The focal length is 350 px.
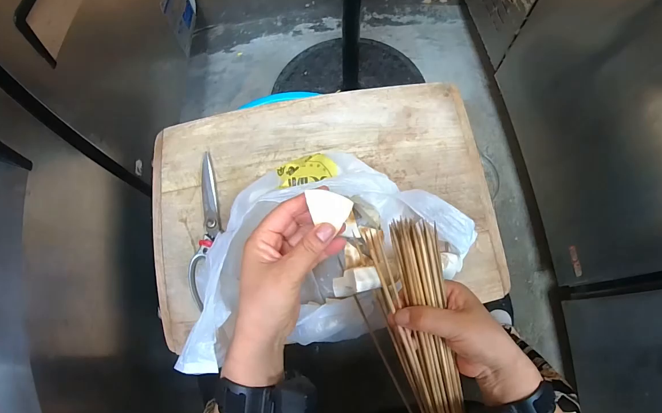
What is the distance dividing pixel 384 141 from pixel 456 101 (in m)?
0.14

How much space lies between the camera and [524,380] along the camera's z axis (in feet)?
0.81

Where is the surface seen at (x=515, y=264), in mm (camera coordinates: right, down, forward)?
(454, 148, 784)

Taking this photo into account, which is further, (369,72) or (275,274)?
(369,72)

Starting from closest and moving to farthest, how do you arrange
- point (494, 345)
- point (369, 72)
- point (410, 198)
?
point (494, 345) → point (410, 198) → point (369, 72)

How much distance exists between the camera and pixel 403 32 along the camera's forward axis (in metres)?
1.00

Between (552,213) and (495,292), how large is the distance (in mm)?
347

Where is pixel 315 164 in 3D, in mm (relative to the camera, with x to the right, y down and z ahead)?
(-19, -48, 407)

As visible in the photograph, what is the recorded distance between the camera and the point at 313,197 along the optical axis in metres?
0.29

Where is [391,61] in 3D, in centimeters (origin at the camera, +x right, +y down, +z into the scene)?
(15.4, -40.7, 91.5)

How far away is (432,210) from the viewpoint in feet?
1.29

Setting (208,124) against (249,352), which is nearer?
(249,352)

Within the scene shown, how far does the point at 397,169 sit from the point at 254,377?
0.33 metres

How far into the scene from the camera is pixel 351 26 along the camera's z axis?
24.70 inches

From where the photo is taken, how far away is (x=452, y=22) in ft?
3.29

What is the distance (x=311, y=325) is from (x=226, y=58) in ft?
2.96

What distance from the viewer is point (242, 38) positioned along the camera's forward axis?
0.99m

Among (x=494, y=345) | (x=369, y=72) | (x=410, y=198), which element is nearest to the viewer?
(x=494, y=345)

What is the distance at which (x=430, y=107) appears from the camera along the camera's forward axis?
497 mm

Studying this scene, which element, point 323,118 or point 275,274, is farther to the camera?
point 323,118

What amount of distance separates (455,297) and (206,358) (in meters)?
0.22

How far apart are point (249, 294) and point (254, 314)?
0.02m

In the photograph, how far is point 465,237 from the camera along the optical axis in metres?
0.39
